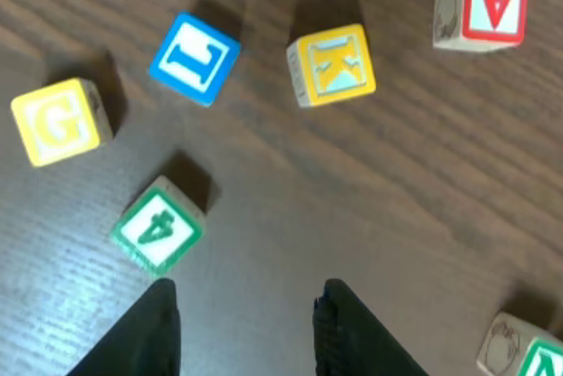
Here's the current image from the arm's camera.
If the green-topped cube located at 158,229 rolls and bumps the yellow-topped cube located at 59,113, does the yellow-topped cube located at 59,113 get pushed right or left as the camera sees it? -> left
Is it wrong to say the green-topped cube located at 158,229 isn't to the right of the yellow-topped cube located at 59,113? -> yes
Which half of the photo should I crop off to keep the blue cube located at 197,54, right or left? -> right
